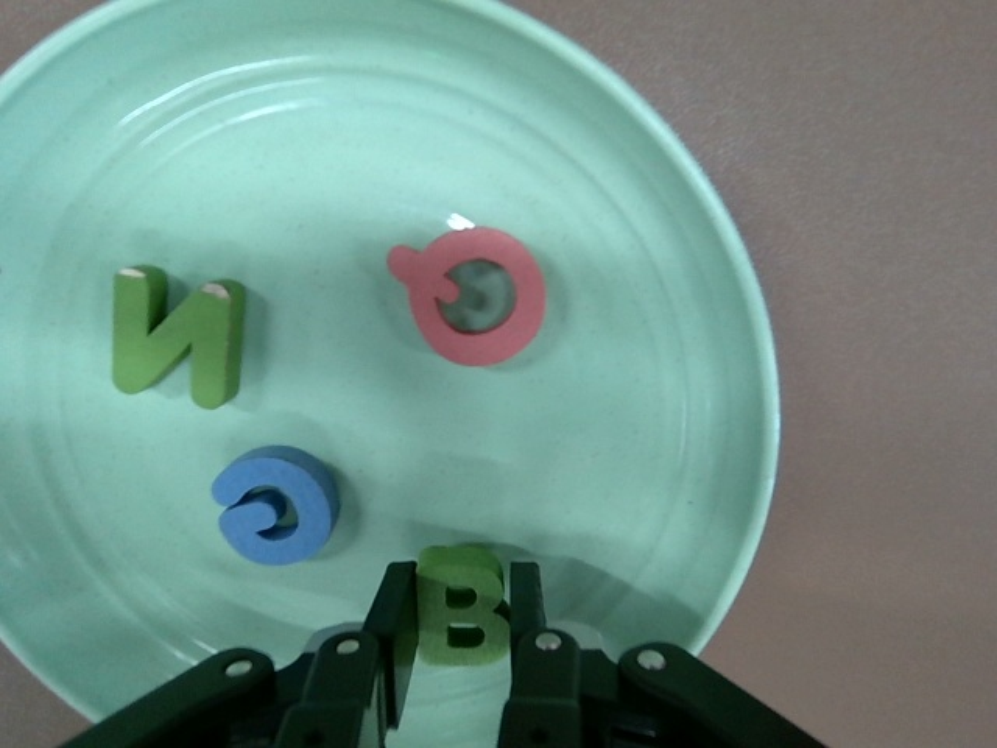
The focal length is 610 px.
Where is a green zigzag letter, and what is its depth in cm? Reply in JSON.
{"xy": [203, 328], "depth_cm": 14.5}
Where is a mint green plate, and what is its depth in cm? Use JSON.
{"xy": [265, 144], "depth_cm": 14.0}
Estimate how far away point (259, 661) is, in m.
0.11
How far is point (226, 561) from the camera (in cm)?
16.7
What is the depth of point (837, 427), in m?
0.16
